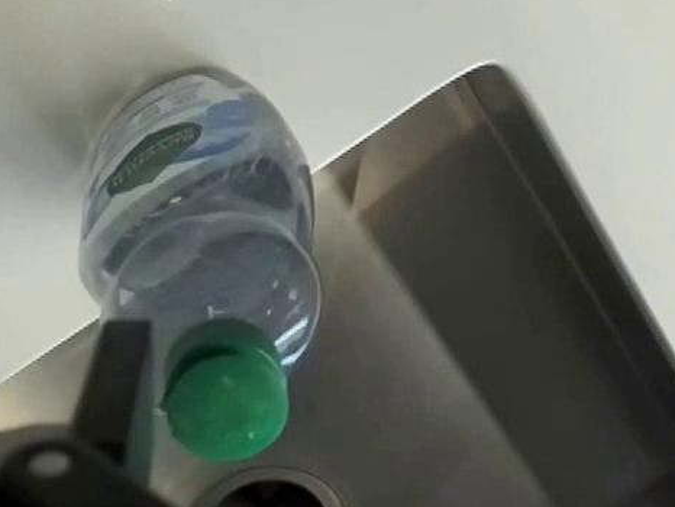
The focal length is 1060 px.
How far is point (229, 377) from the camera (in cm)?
25.1
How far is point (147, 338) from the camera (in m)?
0.148
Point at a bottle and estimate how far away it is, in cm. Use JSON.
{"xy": [197, 155], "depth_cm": 34.4}
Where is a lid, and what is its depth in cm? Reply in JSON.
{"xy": [225, 403], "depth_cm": 25.2}
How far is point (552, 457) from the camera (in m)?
0.764
